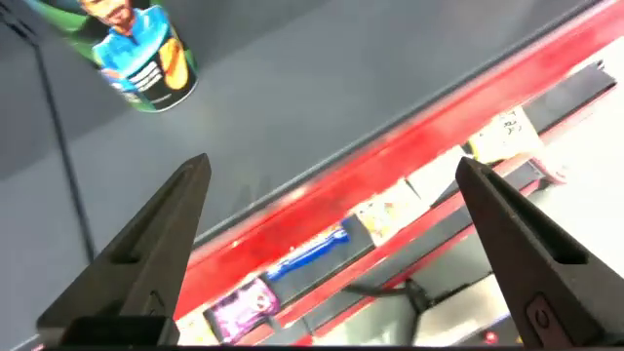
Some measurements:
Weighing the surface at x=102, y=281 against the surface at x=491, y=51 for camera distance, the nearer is the surface at x=102, y=281.
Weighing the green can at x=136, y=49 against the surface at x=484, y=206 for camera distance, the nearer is the surface at x=484, y=206.
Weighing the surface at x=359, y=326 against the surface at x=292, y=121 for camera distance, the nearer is the surface at x=292, y=121.
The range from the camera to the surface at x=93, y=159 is 24.2 cm.
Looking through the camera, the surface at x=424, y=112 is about 21.7 cm away.
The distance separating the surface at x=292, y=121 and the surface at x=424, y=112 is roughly 9.2 cm.
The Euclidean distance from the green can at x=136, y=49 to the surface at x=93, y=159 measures 9.3 cm.
